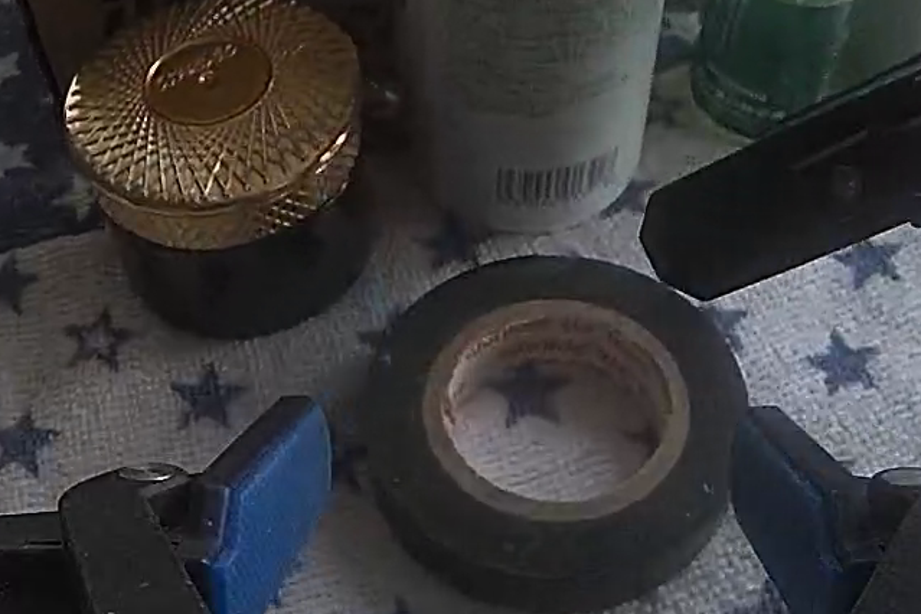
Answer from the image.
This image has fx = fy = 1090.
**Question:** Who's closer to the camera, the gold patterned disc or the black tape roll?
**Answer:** the black tape roll

